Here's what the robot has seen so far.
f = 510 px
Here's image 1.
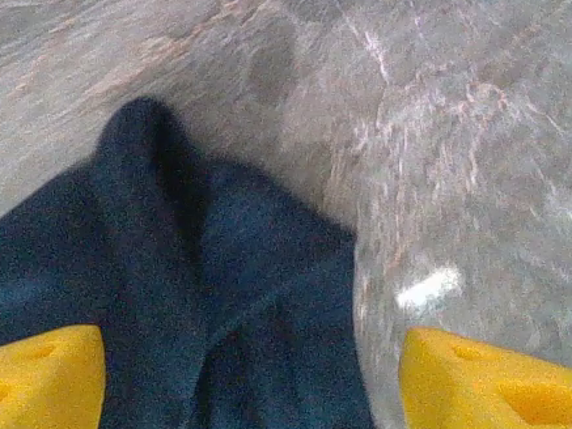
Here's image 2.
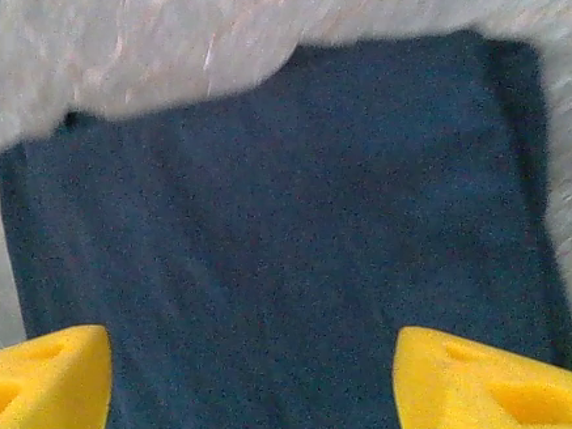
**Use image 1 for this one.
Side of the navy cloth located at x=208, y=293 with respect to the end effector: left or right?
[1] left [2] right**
[1]

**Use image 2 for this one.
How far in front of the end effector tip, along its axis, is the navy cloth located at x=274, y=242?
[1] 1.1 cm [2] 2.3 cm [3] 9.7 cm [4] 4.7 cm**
[3]

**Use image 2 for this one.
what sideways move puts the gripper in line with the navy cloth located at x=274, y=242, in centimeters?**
right: 0.8 cm

